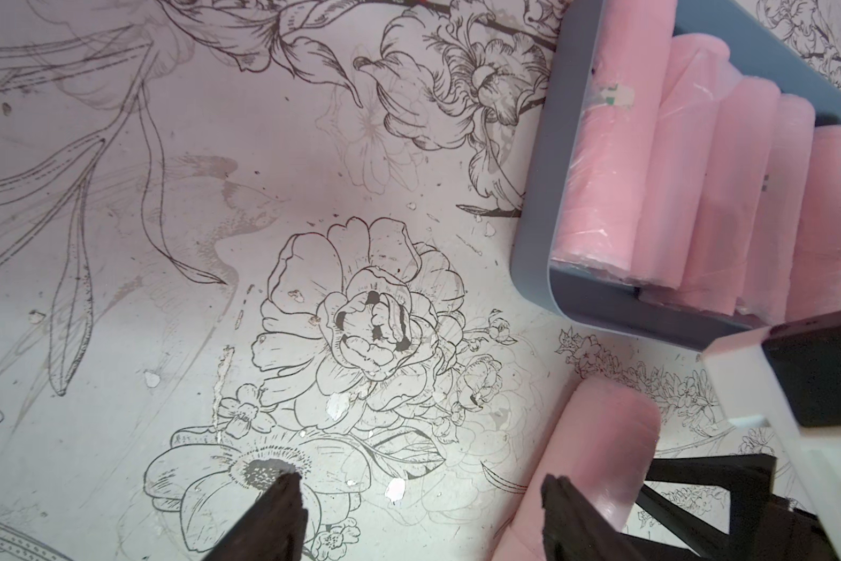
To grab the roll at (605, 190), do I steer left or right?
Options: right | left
right

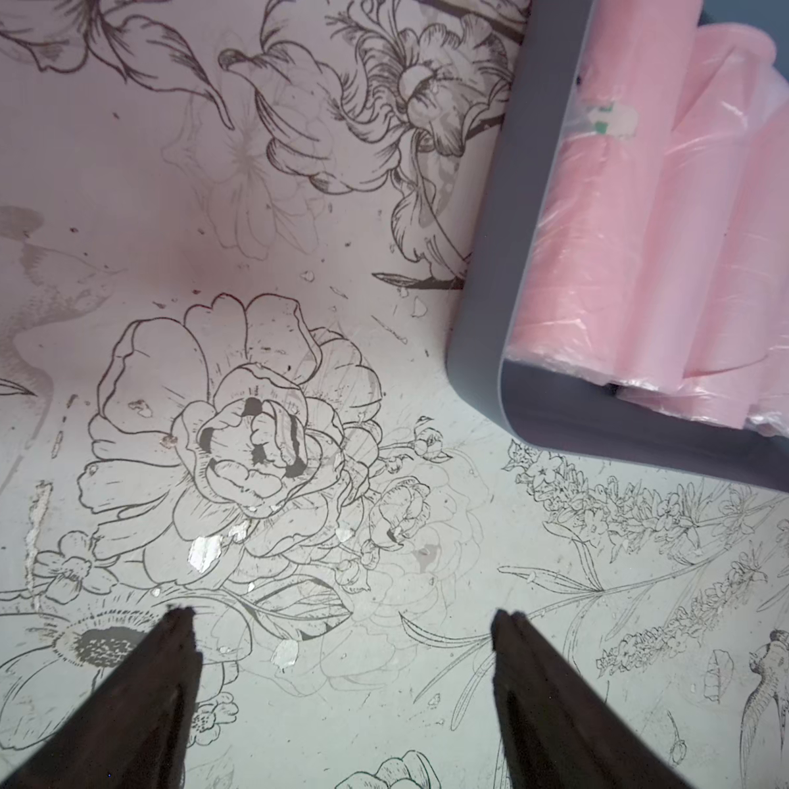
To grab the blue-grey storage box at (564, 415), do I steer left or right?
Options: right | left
right

